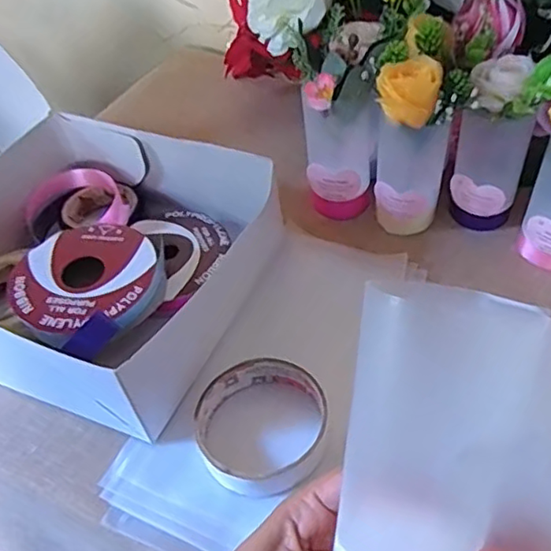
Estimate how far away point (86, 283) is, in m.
0.404
